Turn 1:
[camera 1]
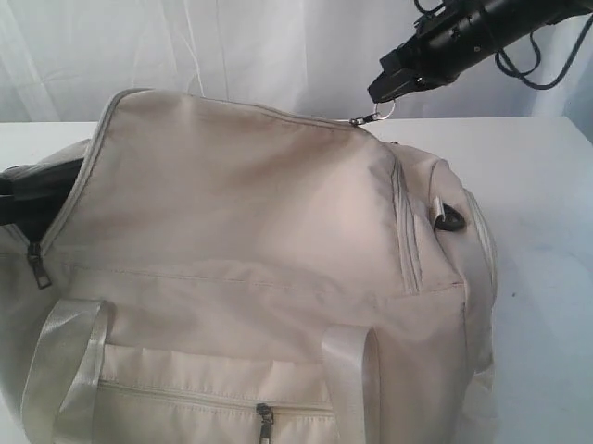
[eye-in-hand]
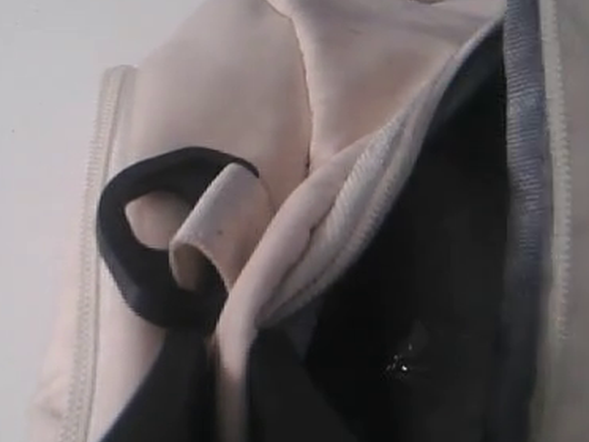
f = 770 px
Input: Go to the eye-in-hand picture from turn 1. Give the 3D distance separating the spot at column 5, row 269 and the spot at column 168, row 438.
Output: 28.8 centimeters.
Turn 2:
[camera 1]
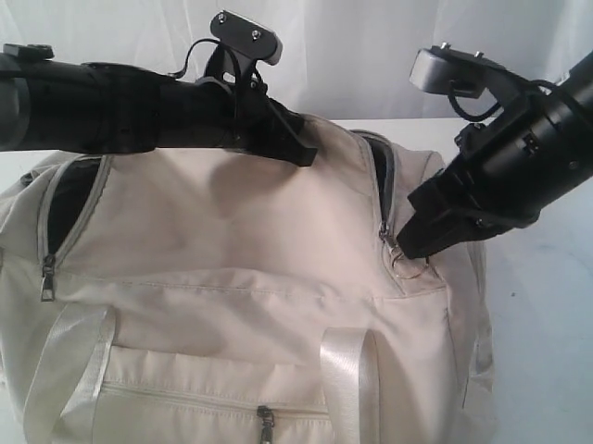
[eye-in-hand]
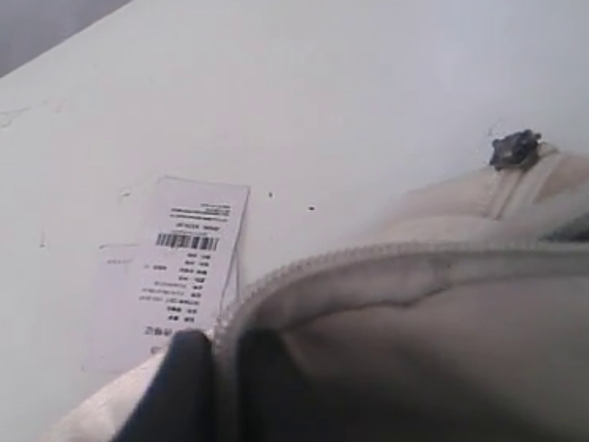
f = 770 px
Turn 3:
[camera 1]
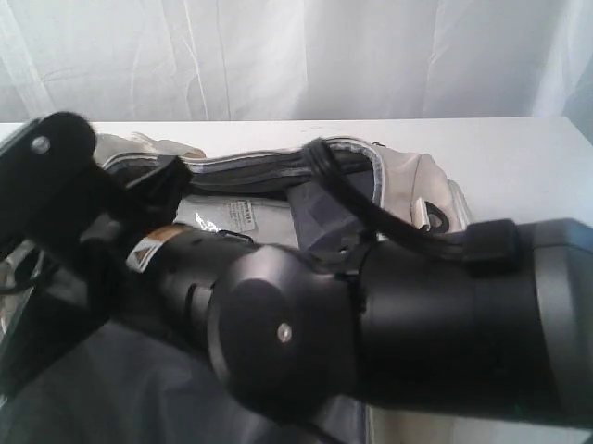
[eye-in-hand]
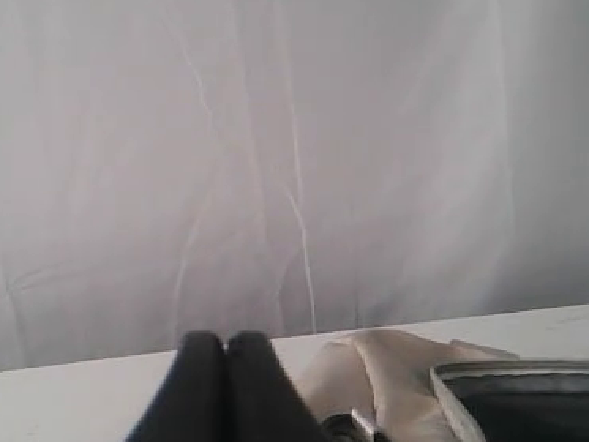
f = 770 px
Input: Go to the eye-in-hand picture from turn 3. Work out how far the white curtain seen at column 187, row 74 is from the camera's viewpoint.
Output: 74.9 centimeters.
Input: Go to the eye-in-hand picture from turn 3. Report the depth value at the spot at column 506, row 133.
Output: 81.8 centimeters.
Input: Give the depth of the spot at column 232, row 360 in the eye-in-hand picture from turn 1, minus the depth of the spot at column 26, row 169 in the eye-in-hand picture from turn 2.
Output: -31.9 centimeters.
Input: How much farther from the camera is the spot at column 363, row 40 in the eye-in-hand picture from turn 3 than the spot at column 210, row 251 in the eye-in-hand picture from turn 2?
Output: 39.0 centimeters.
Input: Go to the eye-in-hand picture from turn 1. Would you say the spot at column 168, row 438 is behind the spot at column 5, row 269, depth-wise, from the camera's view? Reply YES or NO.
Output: NO.
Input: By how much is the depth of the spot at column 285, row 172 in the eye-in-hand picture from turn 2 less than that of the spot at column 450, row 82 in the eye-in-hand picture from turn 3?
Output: 37.9 centimeters.
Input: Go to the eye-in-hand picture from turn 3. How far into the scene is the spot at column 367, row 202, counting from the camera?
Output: 82.1 centimeters.
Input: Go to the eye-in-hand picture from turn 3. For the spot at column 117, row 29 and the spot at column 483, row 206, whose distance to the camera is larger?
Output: The spot at column 483, row 206.
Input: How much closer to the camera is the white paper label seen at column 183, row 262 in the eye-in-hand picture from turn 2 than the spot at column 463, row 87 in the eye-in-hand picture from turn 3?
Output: 42.5 centimeters.
